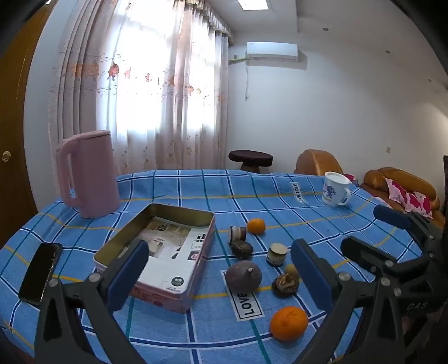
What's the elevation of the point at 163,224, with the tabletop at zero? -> It's 0 mm up.
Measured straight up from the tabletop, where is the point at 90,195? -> It's 58 mm up.
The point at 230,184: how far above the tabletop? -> It's 30 mm up.
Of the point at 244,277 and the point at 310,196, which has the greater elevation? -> The point at 244,277 is higher.
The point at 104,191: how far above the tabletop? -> Its height is 56 mm.
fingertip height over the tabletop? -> I'd estimate 133 mm.
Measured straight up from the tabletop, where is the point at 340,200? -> Its height is 25 mm.
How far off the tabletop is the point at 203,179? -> It's 42 mm up.
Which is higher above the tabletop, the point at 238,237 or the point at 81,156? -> It's the point at 81,156.
